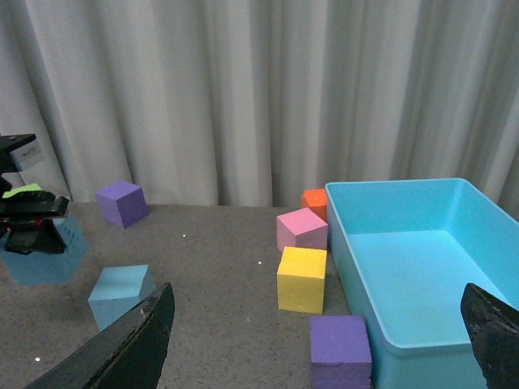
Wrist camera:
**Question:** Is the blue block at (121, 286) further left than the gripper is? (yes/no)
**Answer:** yes

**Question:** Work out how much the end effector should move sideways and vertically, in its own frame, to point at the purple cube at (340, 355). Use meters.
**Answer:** right 0.048 meters, then down 0.215 meters

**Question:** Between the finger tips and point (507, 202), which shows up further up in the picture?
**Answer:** point (507, 202)

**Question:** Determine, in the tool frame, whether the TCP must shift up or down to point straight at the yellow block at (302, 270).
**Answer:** down

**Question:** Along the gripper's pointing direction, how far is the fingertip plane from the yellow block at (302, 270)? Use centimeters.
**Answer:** 26.7 centimeters

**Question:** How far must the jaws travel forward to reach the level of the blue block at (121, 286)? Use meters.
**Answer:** 0.239 meters

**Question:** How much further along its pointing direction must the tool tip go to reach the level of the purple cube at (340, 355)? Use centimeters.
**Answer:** 14.7 centimeters

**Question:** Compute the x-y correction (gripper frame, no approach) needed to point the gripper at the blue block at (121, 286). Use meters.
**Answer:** left 0.199 meters, then down 0.212 meters

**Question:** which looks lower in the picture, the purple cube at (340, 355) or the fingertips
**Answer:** the purple cube at (340, 355)

